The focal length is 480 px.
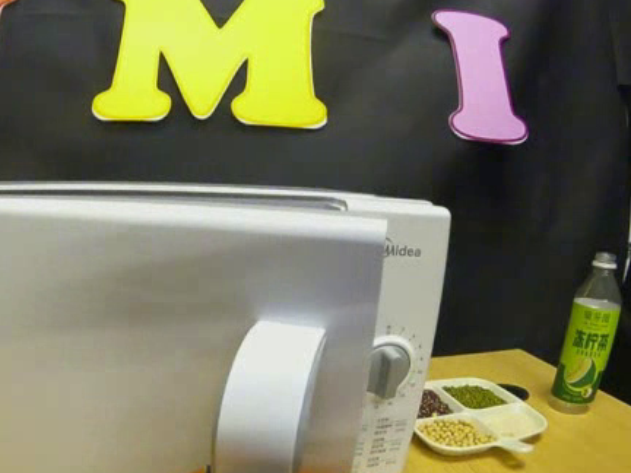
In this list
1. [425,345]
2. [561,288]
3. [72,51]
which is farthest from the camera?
[561,288]

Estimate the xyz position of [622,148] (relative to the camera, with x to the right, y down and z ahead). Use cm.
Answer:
(70.2, -24.1, 88.2)

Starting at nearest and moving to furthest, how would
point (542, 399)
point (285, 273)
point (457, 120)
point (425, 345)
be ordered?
point (285, 273)
point (425, 345)
point (542, 399)
point (457, 120)

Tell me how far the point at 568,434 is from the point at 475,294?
38.5cm

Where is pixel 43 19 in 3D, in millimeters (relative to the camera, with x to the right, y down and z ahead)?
(-387, -380, 539)

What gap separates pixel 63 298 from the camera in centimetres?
13.4

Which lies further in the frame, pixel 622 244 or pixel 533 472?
pixel 622 244

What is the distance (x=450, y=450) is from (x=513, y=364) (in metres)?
0.300

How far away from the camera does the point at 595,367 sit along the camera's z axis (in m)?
0.436

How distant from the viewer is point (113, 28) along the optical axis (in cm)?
57.8

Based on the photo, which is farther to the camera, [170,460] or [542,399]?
[542,399]

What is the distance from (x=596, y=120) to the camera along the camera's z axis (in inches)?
33.48

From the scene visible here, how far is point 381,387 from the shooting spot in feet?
0.914

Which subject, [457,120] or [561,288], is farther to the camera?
[561,288]

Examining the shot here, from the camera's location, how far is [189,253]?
0.129 m

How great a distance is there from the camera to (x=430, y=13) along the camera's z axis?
2.405ft

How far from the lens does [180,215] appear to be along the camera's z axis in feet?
0.424

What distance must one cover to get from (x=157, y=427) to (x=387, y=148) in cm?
63.9

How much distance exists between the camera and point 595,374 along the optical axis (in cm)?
43.7

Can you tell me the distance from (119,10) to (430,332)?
2.124ft

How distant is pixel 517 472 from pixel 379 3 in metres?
0.777

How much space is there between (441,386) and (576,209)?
0.562 meters

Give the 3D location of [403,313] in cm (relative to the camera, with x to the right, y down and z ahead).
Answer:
(5.5, 5.3, 28.1)
